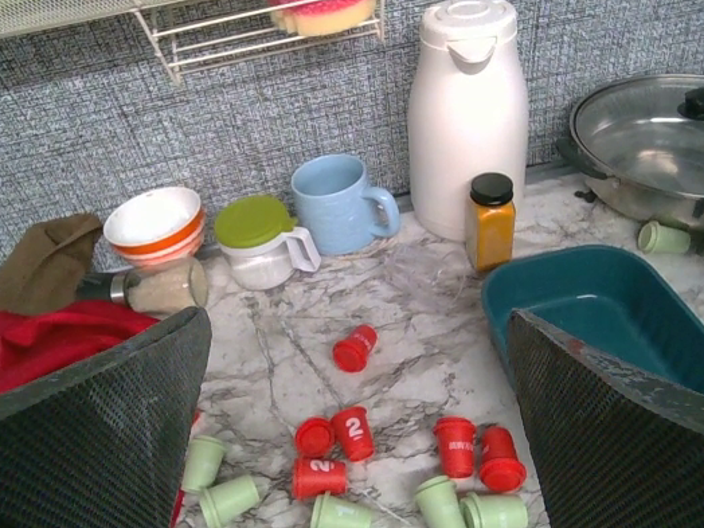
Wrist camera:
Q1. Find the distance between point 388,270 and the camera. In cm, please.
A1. 61.2 centimeters

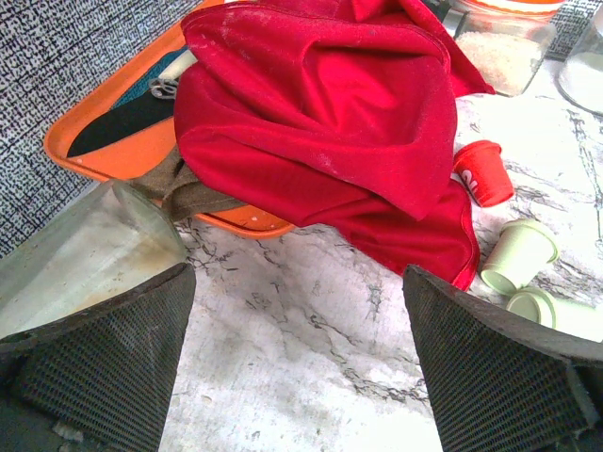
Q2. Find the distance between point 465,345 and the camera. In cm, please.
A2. 9.3 centimeters

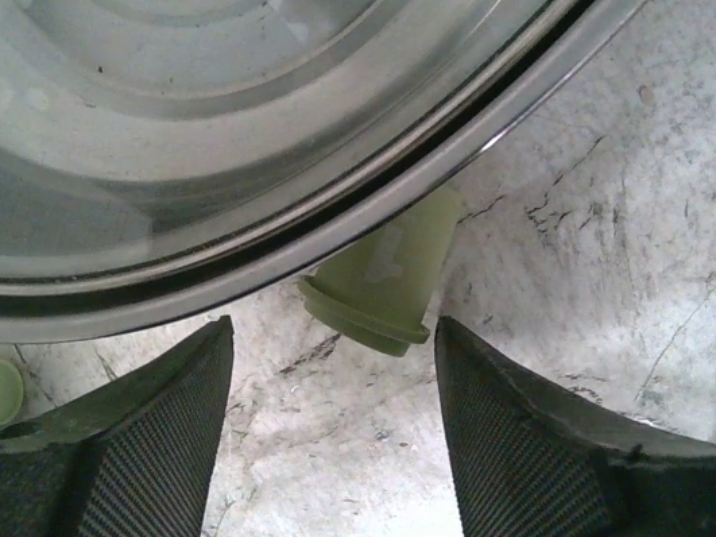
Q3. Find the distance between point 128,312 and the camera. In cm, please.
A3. 8.2 centimeters

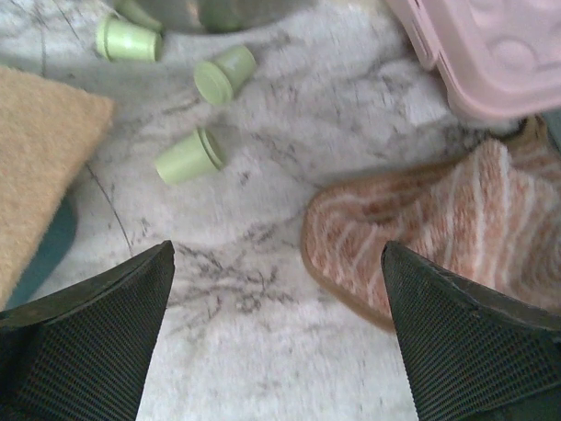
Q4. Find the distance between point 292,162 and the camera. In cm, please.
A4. 27.8 centimeters

